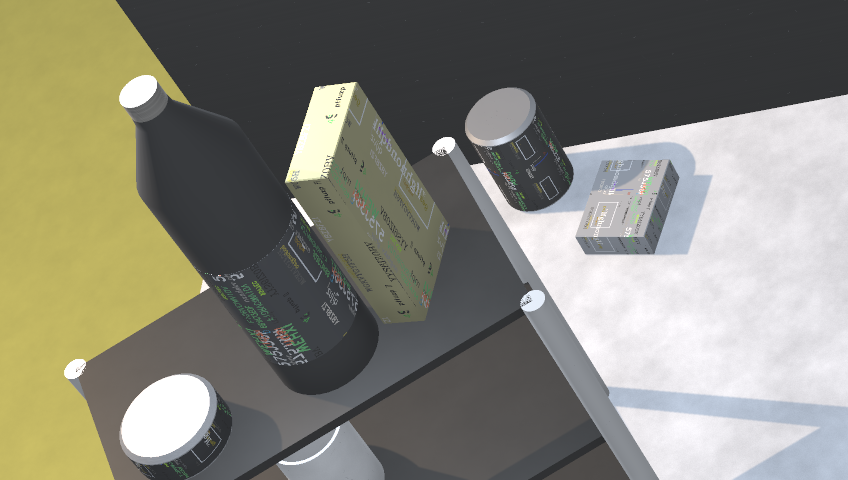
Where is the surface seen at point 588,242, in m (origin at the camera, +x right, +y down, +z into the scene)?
(0.157, 0.002, 2.426)

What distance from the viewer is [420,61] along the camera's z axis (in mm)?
2609

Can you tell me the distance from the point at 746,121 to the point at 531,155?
0.697 ft

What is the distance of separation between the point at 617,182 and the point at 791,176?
167mm

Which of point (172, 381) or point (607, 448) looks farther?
point (607, 448)

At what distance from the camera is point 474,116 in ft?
8.088

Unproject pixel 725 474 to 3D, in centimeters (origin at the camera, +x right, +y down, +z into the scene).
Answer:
(26.2, 20.4, 221.4)

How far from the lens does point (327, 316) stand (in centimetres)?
191.7

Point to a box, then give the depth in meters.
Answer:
(627, 207), 2.420 meters

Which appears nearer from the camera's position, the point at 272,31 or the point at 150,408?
the point at 150,408

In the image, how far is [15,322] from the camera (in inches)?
163.99

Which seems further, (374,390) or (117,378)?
(117,378)

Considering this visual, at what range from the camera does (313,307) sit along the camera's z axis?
6.246ft

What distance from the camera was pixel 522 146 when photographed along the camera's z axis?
244.0 cm

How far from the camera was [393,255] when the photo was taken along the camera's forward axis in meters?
1.929

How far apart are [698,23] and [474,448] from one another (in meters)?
0.609

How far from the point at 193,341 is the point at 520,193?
52.5 centimetres

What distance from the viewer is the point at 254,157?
1832 mm
